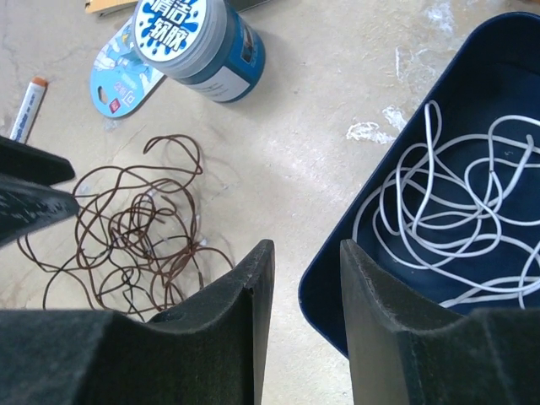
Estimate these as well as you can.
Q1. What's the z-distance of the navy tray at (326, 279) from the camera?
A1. 20.6 cm

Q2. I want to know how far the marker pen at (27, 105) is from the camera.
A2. 41.2 cm

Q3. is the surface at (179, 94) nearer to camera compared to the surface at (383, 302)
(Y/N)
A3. N

